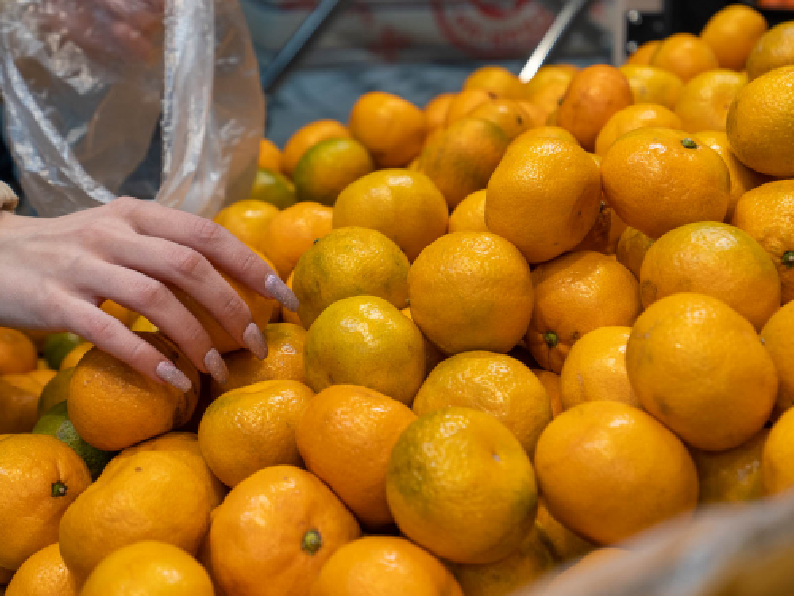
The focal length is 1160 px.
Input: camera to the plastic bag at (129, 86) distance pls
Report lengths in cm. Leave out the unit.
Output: 82.0
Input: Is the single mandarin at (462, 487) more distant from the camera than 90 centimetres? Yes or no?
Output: No.
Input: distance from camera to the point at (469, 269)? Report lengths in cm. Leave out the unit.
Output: 51.0
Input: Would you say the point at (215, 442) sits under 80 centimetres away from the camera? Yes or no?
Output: Yes.
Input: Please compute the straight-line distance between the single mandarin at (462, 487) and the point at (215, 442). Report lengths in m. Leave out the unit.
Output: 0.123
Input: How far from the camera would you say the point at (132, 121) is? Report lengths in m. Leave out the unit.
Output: 0.831
